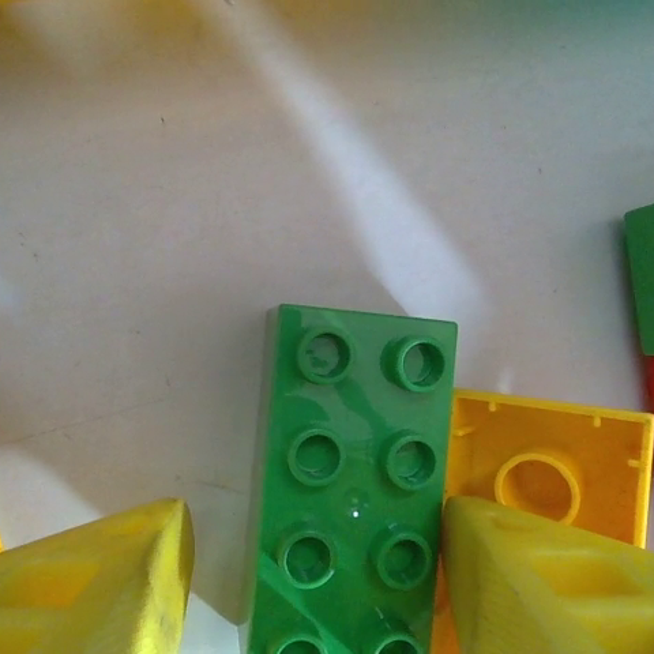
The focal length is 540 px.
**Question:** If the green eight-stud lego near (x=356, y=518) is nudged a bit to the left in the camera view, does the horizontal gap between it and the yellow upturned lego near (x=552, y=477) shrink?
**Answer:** no

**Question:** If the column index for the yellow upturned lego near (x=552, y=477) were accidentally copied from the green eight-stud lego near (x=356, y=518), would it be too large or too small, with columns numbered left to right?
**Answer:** too small

